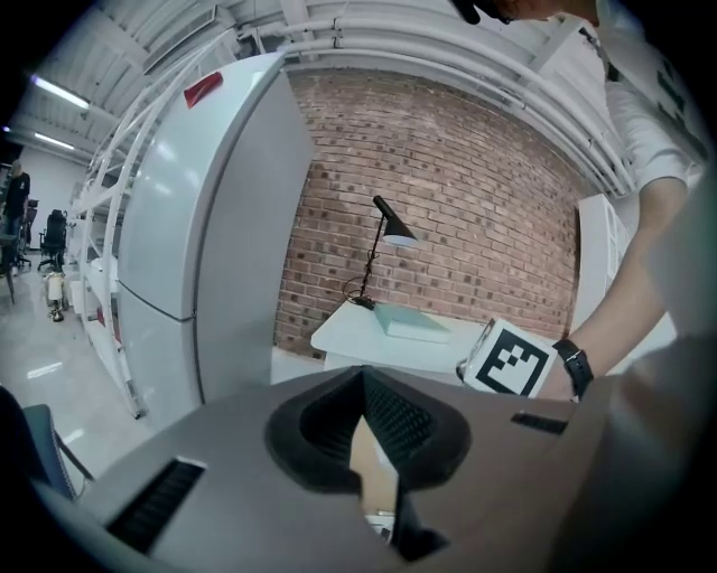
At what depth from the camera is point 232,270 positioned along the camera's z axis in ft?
1.48

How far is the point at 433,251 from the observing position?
84.3cm

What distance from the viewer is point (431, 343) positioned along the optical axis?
1.254 ft

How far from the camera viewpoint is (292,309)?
34.68 inches

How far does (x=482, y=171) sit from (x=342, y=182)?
2.874ft

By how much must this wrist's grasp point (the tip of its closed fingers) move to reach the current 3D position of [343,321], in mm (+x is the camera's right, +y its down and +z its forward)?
(-49, 38, 321)

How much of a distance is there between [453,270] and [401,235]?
431 millimetres

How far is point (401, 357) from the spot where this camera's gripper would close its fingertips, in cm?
19.8

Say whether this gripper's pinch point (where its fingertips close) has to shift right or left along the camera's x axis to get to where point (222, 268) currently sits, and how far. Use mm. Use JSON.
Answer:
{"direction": "left", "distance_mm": 399}

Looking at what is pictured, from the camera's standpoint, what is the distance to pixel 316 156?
823 mm

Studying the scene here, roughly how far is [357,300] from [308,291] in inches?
11.76

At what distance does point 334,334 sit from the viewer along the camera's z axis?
332mm

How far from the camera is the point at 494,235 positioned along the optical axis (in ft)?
2.70

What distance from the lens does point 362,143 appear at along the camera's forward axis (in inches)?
31.90

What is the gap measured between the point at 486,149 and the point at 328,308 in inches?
57.28

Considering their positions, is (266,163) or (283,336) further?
(283,336)

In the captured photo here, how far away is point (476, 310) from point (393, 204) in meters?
0.76

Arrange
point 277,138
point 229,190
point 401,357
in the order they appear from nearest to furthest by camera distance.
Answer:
point 401,357 < point 229,190 < point 277,138

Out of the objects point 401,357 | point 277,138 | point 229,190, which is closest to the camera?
point 401,357

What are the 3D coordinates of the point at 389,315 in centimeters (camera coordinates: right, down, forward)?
(8.2, 7.7, 45.2)

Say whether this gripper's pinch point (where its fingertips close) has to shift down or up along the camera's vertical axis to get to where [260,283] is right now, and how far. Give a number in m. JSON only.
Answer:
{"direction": "up", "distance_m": 0.066}

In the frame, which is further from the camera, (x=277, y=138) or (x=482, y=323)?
(x=482, y=323)

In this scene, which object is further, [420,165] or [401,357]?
[420,165]

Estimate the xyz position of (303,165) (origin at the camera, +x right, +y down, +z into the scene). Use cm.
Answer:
(-27.1, -58.9, 68.9)

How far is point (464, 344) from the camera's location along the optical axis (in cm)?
42.9

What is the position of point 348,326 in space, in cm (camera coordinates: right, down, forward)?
(-2.5, 9.6, 40.2)

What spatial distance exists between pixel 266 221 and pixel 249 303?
319mm
